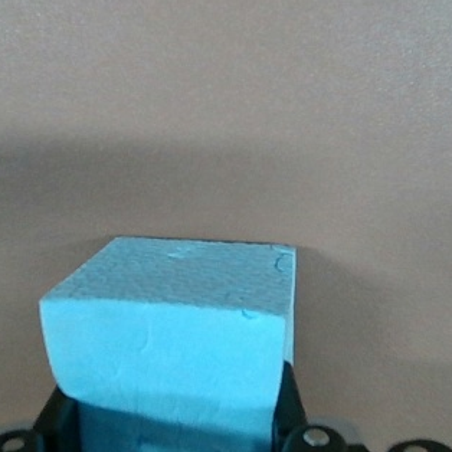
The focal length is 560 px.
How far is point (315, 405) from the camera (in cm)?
19.0
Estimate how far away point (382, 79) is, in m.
0.175
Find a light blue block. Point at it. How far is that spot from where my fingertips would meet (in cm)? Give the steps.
Where the fingertips would meet: at (179, 386), depth ≈ 16.4 cm
Light blue block: at (170, 331), depth ≈ 12.2 cm
Ahead = object depth − fingertip depth = 12.2 − 16.4 = -4.2 cm
Right of the fingertips ≈ 0.1 cm
Down from the fingertips ≈ -2.7 cm
Total distance = √(ahead² + right² + down²) = √((-4.2)² + 0.1² + (-2.7)²) = 5.0 cm
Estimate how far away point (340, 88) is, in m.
0.177
